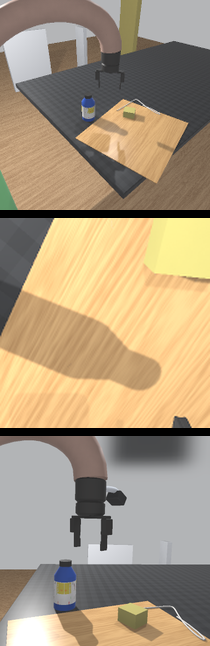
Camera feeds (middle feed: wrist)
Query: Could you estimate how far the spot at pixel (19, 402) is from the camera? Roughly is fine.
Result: About 0.31 meters.
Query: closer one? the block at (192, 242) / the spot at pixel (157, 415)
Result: The block at (192, 242).
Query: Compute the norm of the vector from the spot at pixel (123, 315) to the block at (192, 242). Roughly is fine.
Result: About 0.08 meters.
